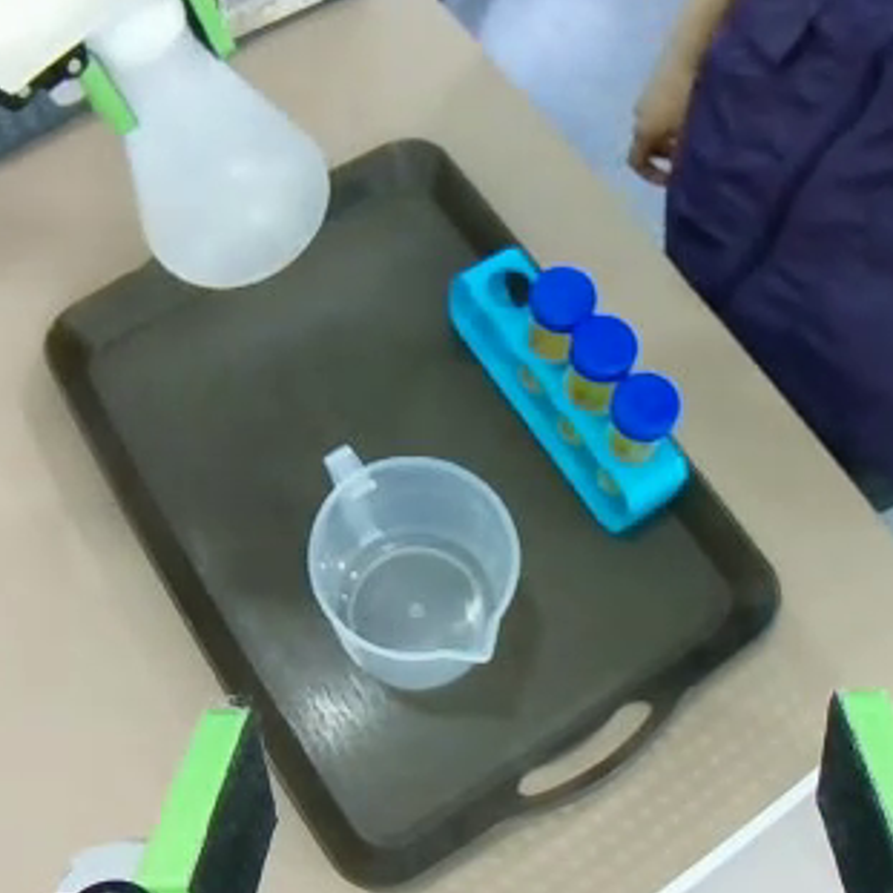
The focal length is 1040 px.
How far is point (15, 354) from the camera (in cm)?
61.3
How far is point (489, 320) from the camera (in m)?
0.59
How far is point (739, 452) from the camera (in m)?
0.63
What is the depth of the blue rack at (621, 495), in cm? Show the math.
Real size ≈ 17.4 cm
Edges: (471, 269), (658, 510)
Apparent size = √((658 - 471)² + (510 - 269)²) = 305 px
Distance from the camera = focal length · real size / apparent size = 1040 · 17.4 / 305 = 59.3 cm
